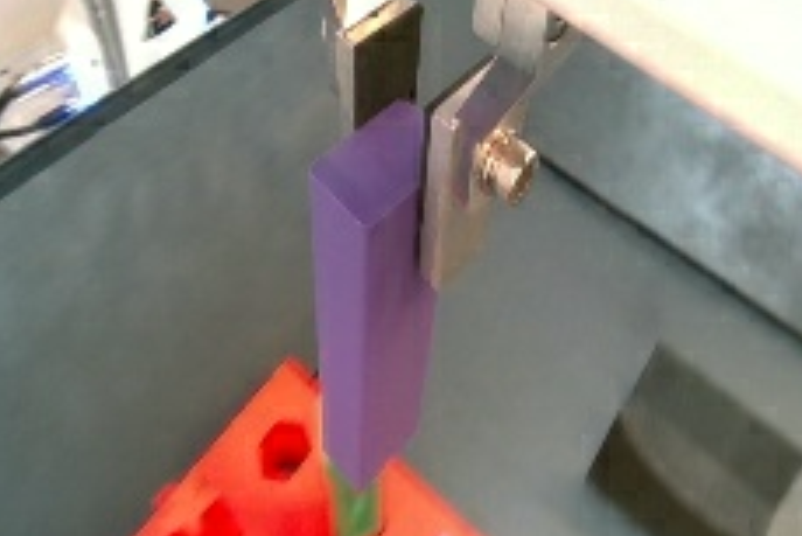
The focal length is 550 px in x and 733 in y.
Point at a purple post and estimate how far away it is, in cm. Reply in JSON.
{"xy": [372, 306], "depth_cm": 14.5}
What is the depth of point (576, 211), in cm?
57.7
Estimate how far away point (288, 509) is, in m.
0.37
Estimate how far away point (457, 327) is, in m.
0.51
